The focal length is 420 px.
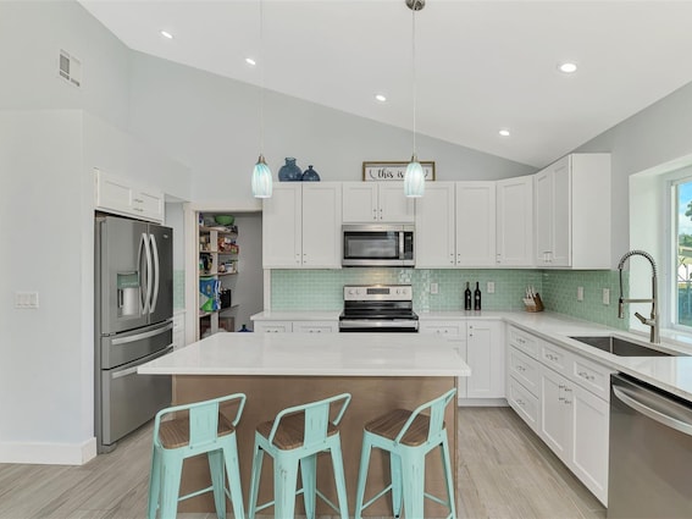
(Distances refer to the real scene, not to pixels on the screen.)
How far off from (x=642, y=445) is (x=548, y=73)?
7.27ft

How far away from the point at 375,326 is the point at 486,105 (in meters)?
2.17

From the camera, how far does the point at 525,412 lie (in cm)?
339

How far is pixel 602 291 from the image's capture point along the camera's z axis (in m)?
3.29

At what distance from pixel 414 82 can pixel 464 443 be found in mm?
2888

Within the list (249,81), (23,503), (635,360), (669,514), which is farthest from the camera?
(249,81)

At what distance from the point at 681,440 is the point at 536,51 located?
7.16 feet

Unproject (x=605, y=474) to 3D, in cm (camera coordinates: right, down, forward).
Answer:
(137, 113, 215)

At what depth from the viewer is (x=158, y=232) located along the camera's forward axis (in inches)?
147

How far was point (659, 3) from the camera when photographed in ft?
6.24

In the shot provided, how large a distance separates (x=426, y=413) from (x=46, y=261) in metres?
2.82

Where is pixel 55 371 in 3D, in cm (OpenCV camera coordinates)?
(-206, 80, 305)

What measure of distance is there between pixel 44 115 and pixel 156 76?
6.15 feet

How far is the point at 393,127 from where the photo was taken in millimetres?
4541

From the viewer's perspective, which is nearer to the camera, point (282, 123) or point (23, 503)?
point (23, 503)

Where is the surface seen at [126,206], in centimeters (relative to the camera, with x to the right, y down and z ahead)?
(-180, -43, 351)

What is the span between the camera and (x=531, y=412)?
3246mm

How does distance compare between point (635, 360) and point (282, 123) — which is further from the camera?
point (282, 123)

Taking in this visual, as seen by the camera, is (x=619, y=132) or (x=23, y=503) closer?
(x=23, y=503)

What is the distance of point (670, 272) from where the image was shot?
2.80m

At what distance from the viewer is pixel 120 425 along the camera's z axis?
10.7 ft

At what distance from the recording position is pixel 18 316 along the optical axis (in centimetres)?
308

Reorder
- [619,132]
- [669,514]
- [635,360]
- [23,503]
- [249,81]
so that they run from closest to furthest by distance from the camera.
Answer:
[669,514]
[635,360]
[23,503]
[619,132]
[249,81]
